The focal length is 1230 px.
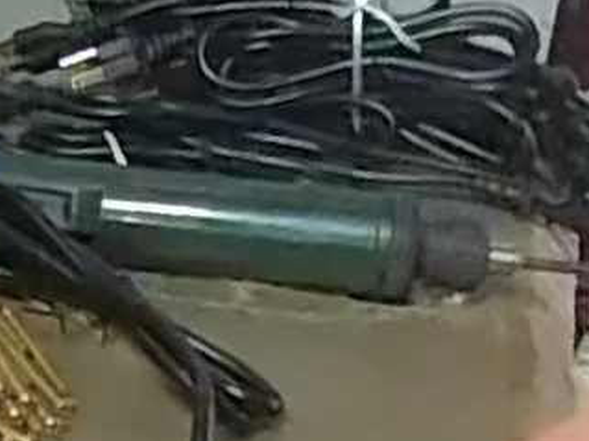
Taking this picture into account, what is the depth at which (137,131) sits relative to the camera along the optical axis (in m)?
0.579

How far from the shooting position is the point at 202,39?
2.045ft

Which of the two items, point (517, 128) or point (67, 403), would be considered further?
point (517, 128)

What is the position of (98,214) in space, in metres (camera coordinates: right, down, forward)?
(-0.074, -0.002, 0.464)

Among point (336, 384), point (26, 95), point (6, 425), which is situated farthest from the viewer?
point (26, 95)

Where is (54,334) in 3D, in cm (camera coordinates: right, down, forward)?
(-8.4, 4.0, 42.2)

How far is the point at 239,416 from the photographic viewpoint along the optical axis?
0.378 m

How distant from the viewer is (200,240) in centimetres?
47.0

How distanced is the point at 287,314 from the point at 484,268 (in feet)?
0.259

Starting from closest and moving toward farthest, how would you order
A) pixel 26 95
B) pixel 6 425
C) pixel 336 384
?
pixel 6 425, pixel 336 384, pixel 26 95

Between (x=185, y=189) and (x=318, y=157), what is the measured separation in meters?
0.132

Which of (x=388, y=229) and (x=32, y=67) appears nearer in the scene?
(x=388, y=229)

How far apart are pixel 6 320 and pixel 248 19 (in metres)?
0.246

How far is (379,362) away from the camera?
0.449 metres

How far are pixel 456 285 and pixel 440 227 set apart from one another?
0.023 m

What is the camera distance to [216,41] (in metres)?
0.621

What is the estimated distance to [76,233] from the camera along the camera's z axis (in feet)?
1.511

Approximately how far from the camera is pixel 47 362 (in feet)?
1.338

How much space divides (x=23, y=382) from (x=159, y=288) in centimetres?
9.4

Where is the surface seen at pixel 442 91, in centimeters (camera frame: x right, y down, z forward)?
(7.0, -6.2, 61.4)

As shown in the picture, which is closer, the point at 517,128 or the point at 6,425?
the point at 6,425

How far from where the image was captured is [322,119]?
0.618 meters
